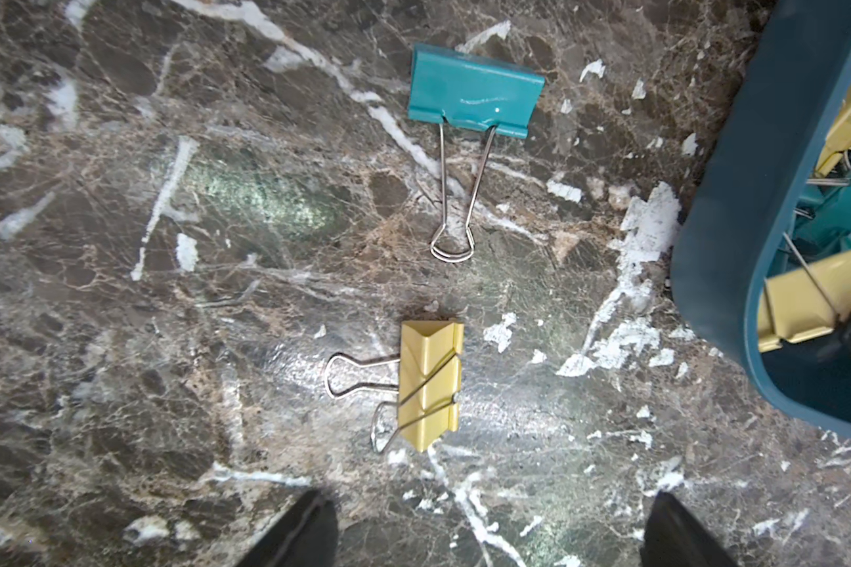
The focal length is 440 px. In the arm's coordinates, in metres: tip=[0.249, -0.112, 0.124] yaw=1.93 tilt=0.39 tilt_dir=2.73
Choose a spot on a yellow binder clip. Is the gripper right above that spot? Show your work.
Yellow binder clip: pixel (429, 362)
Spot straight below the gripper: (425, 352)
Offset right in the picture ~ 0.003 m
Offset up in the picture ~ -0.004 m
Picture right, in the arm's axes = (cos(yaw), sin(yaw)) = (cos(1.93), sin(1.93)) = (-0.352, 0.936)
Picture up, in the arm's axes = (-sin(yaw), cos(yaw)) = (-0.936, -0.352)
Move = offset right * picture right + offset up * picture up = 0.003 * (-0.352, 0.936) + (-0.004) * (-0.936, -0.352) = (0.003, 0.004) m
Goal = tip + move = (0.249, -0.112) + (0.003, 0.004) = (0.252, -0.108) m
Distance to move = sqrt(0.003**2 + 0.004**2) = 0.005 m
Lined up (within 0.02 m)? 0.005 < 0.02, so yes
